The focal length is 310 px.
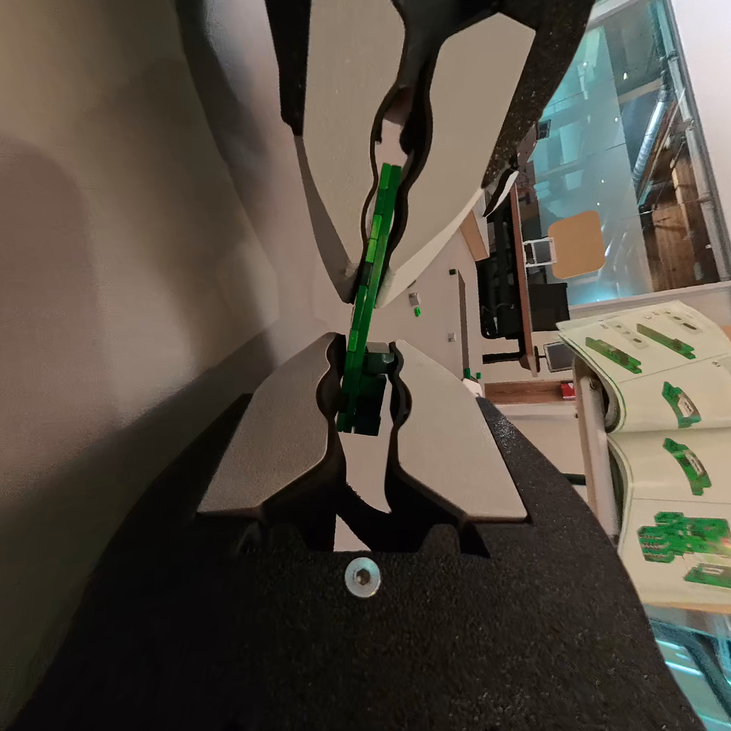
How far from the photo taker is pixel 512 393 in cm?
238.2

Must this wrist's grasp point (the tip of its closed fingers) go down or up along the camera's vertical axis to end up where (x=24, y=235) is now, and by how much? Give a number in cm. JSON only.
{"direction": "up", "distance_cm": 2.2}

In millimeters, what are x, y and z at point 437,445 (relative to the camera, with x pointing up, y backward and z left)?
(-20, -78, -18)

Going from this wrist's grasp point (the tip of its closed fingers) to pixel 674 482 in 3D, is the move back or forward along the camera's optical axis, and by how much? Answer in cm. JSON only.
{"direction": "forward", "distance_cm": 21.4}

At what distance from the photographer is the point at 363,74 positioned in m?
0.088

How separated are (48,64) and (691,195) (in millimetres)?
4966

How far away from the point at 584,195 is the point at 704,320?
14.415ft

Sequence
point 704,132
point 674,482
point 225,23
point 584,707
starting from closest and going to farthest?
point 584,707
point 225,23
point 674,482
point 704,132

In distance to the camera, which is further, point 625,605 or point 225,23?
point 225,23

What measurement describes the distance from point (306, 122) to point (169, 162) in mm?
54

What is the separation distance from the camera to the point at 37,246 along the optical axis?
77 mm

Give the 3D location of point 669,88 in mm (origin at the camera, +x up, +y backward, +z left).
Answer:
(3106, -3444, -3418)

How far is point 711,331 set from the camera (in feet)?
1.322

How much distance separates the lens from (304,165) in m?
0.098

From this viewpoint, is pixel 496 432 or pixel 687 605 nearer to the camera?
pixel 496 432

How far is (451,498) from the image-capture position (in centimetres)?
6.5

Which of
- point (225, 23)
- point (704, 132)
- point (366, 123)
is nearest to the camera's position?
point (366, 123)

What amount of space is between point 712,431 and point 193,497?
55.9cm

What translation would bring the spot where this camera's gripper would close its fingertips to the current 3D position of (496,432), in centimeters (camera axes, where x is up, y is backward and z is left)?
(-2.7, 6.2, -3.5)

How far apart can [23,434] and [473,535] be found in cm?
10.4

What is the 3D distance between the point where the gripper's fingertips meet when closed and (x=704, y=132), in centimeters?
514.5

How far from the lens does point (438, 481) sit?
69mm

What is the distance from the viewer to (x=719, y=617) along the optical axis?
2.535 metres

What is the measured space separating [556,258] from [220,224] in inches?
80.06

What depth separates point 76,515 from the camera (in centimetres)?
7.9

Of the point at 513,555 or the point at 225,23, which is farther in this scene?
the point at 225,23

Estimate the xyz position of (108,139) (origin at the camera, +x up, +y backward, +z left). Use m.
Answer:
(0.068, -0.092, 0.077)
